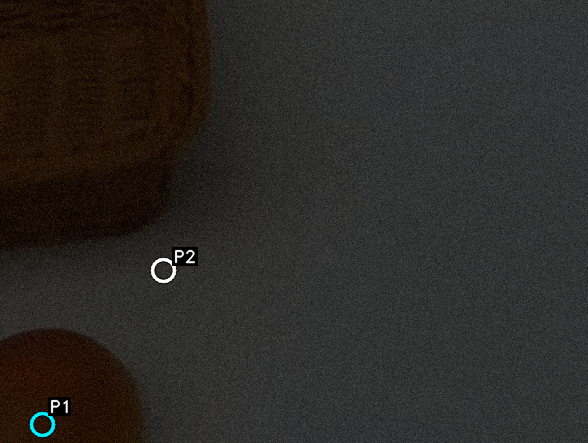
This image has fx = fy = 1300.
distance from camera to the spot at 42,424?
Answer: Somewhere near 42.1 centimetres.
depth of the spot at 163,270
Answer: I'd say 52.8 centimetres.
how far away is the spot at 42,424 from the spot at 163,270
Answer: Close to 12.0 centimetres.
